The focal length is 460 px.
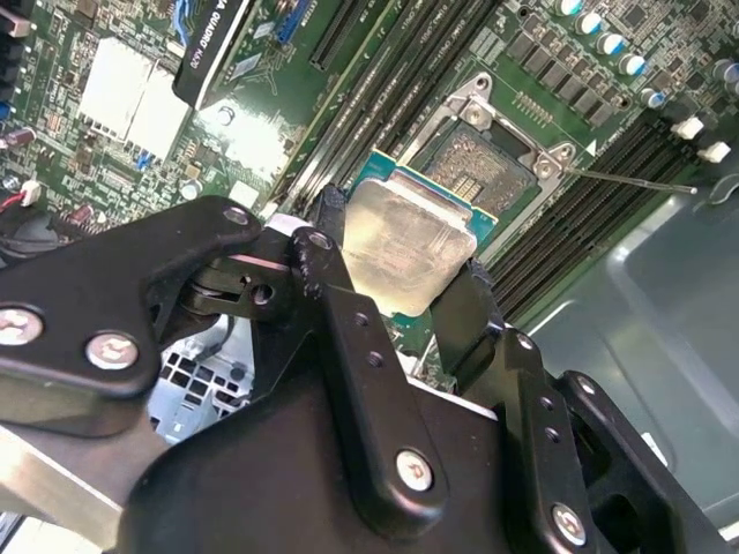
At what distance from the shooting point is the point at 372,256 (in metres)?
0.15

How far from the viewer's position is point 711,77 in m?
0.21

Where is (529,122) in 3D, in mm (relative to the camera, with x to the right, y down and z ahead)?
(79, -74, 222)

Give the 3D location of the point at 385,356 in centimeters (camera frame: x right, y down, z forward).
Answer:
(0.3, 1.4, 8.0)

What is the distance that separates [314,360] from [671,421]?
0.17m

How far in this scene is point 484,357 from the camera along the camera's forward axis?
0.12 m

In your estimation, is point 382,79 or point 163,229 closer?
point 163,229

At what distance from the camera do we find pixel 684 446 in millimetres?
175

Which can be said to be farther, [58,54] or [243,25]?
[58,54]

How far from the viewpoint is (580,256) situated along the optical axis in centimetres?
25.9

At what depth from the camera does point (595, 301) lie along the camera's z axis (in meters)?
0.25

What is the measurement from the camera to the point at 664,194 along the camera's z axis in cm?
24.0

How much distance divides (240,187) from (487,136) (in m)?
0.13

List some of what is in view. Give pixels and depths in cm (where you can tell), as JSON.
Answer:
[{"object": "cpu", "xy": [407, 247], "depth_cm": 14.4}, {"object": "thin wire lever", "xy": [629, 180]}]

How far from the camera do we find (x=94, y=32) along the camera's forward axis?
206 millimetres

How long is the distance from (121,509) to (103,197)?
0.24 meters

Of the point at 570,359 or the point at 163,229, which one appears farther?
the point at 570,359

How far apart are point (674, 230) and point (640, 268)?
2.5 centimetres
